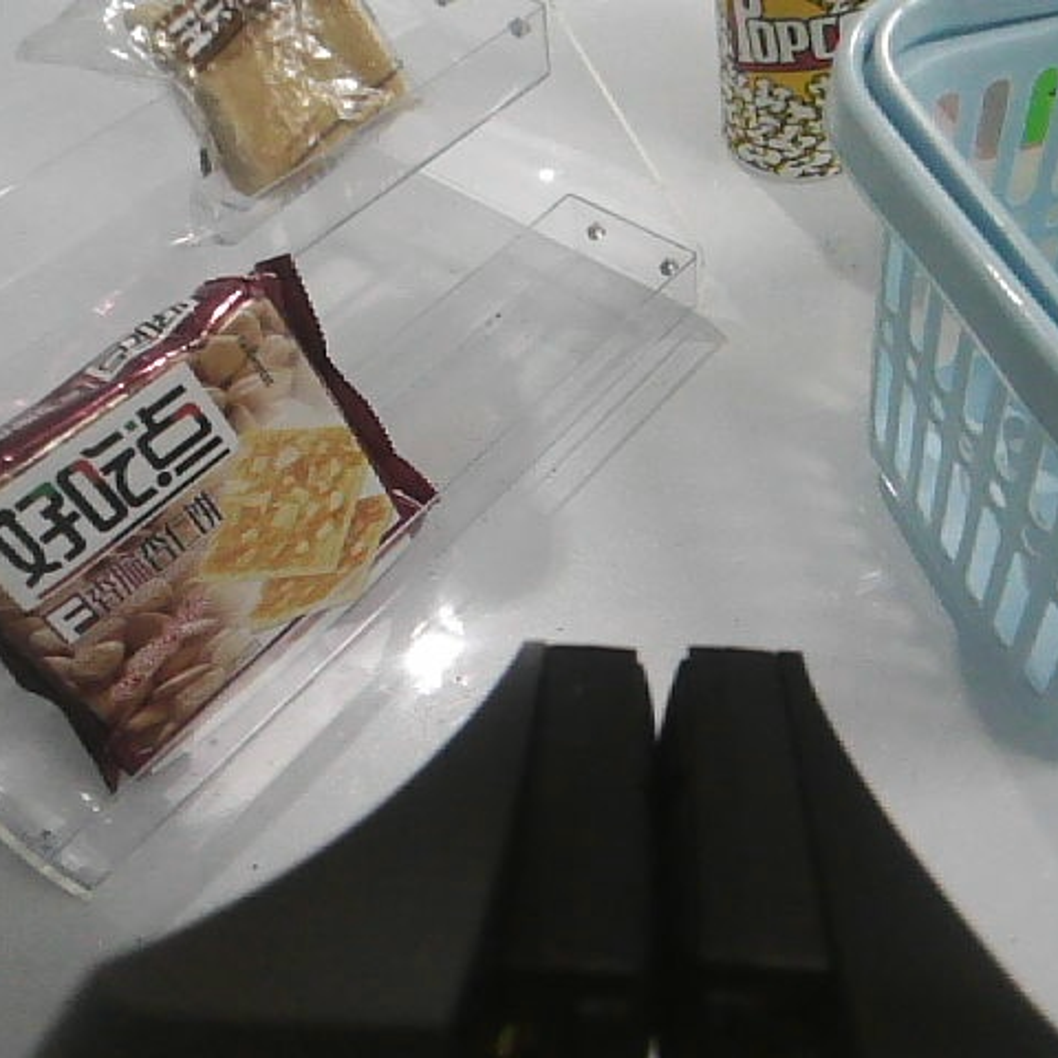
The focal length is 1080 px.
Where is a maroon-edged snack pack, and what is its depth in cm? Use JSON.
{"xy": [203, 494], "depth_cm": 34.8}
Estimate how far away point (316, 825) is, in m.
0.373
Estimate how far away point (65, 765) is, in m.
0.383
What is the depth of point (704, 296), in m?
0.529
